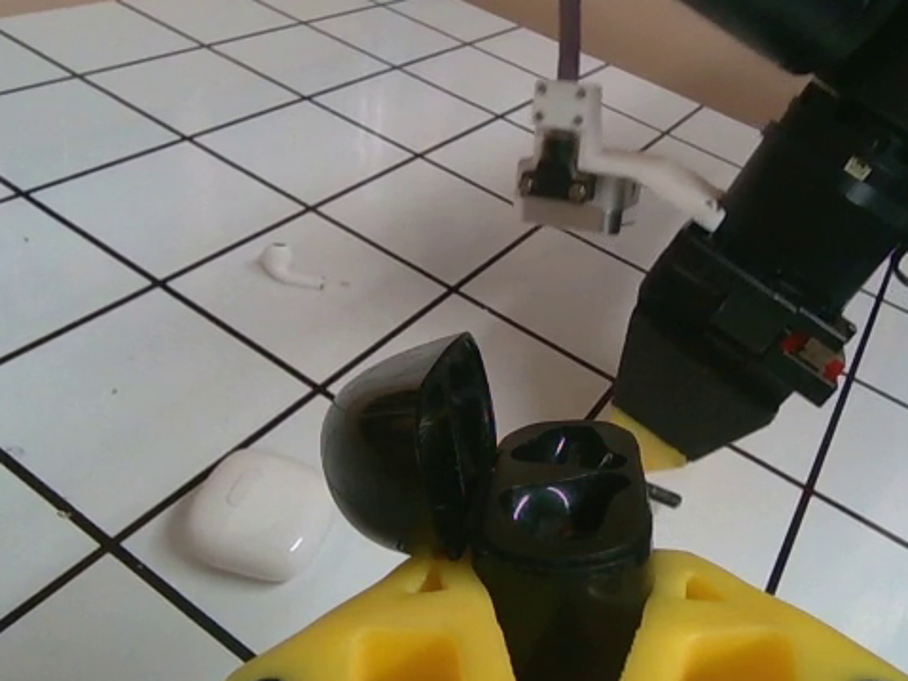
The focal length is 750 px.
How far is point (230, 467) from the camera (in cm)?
26.2
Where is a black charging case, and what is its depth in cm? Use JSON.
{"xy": [571, 560], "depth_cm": 7.7}
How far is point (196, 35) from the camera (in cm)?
56.2
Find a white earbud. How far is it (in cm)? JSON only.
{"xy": [281, 264], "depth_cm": 37.0}
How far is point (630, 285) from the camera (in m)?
0.436
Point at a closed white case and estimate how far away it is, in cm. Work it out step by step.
Position in the image: (262, 513)
Opposite edges: (193, 495), (323, 538)
Span in pixels = √((323 − 193)² + (538 − 495)²) = 137 px
Physical span ≈ 4.6 cm
Depth = focal length × physical span ÷ span in pixels = 750 × 4.6 ÷ 137 = 25.2 cm
